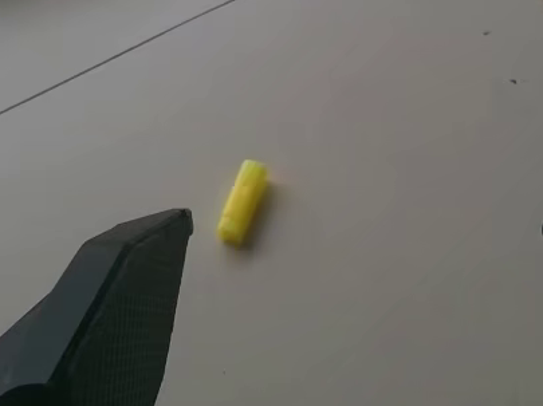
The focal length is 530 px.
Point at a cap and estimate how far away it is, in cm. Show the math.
Pixel: (243, 200)
Endpoints: (227, 242), (260, 163)
Size in the image = √((260 − 227)² + (242 − 163)²) = 86 px
Real size ≈ 3.4 cm
Depth = focal length × real size ÷ size in the image = 530 × 3.4 ÷ 86 = 21.0 cm
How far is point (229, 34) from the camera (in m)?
0.268
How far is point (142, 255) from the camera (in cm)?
7.7
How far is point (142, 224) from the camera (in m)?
0.085
